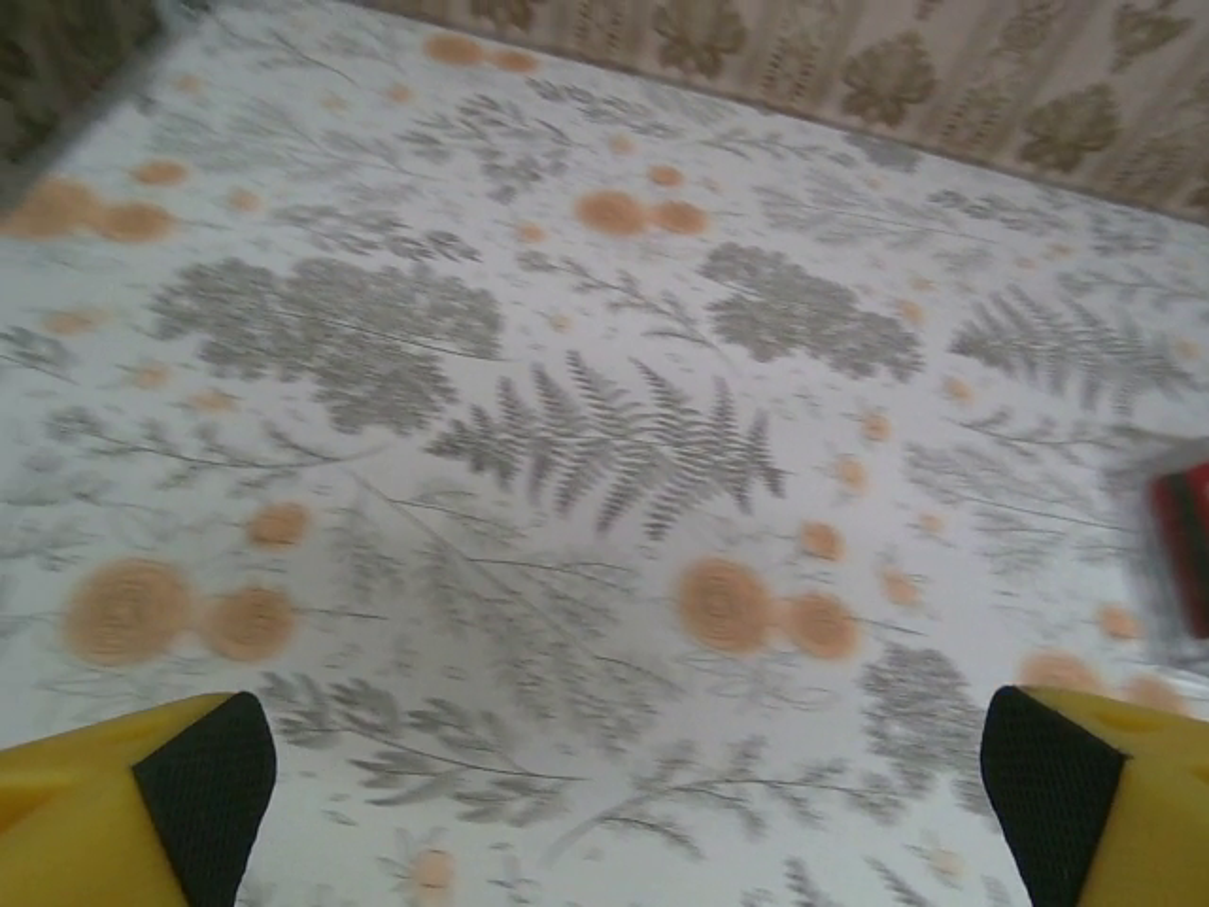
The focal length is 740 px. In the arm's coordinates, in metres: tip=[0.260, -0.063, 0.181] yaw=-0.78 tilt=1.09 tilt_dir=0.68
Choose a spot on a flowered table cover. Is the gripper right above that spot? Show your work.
Flowered table cover: pixel (618, 452)
Going straight down, the gripper lands at: (512, 879)
Offset right in the picture ≈ 0.034 m
Offset up in the picture ≈ 0.166 m
Picture right, in the arm's axes = (cos(yaw), sin(yaw)) = (cos(-0.78), sin(-0.78)) = (0.711, -0.703)
Picture up, in the arm's axes = (-sin(yaw), cos(yaw)) = (0.703, 0.711)
Move = offset right · picture right + offset up · picture up = 0.034 · (0.711, -0.703) + 0.166 · (0.703, 0.711) = (0.141, 0.094) m
Goal = tip + move = (0.260, -0.063) + (0.141, 0.094) = (0.401, 0.031) m
Distance to move = √(0.141² + 0.094²) = 0.169 m
Lined up (within 0.02 m)? 0.169 ≥ 0.02, so no
